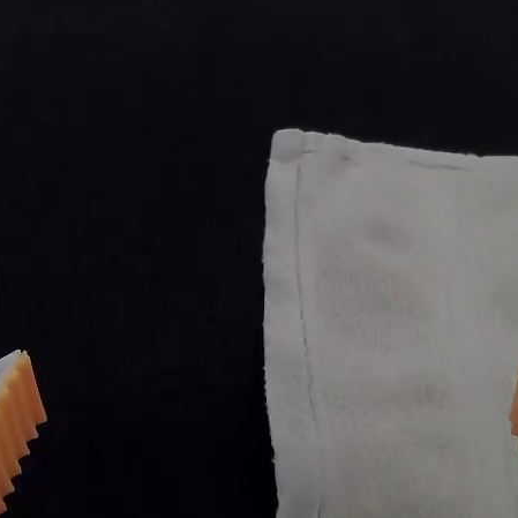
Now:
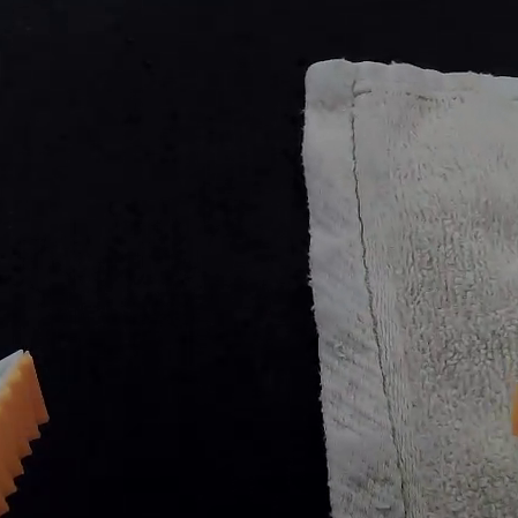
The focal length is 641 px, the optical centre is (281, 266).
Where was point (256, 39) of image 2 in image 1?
[242, 111]
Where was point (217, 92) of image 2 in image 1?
[214, 144]
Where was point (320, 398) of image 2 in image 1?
[265, 328]
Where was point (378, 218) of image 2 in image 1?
[309, 229]
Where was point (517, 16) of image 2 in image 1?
[425, 105]
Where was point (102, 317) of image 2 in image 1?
[134, 272]
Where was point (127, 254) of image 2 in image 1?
[152, 237]
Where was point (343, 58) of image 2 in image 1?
[297, 128]
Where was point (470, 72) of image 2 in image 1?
[380, 142]
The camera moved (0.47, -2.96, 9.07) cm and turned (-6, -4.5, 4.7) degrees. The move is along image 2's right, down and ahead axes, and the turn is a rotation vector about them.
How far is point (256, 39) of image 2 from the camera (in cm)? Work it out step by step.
Same point in image 1: (242, 111)
Lens distortion: too large to triangulate
Depth ≈ 17.8 cm
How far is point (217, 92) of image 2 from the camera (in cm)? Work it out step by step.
Same point in image 1: (214, 144)
Lens distortion: too large to triangulate
Depth ≈ 16.8 cm
